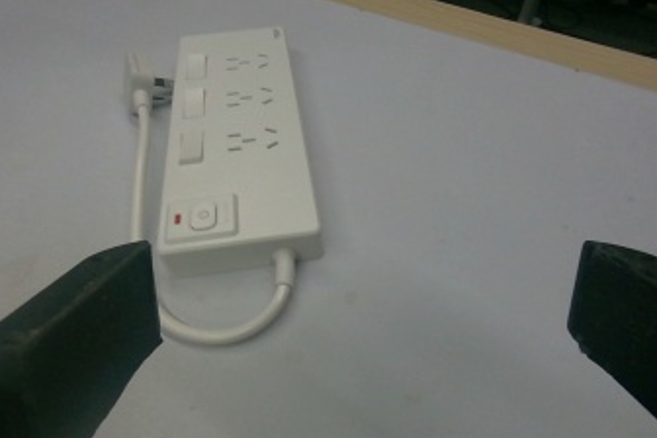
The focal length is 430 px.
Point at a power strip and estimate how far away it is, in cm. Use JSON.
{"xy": [237, 212], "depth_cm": 23.0}
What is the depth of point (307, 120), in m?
0.313
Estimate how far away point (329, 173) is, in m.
0.279
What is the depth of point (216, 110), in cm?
28.4
